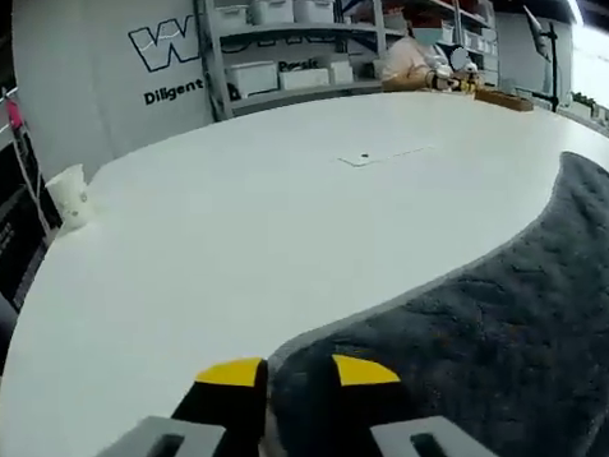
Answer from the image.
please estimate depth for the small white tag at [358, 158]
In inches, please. about 14.2 inches
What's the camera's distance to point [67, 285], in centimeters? about 19.7 centimeters
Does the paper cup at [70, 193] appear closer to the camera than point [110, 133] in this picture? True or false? true
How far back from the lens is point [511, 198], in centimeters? about 24.2 centimeters
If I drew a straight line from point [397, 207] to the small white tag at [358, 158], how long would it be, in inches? about 5.5 inches
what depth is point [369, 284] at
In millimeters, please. about 171 millimeters
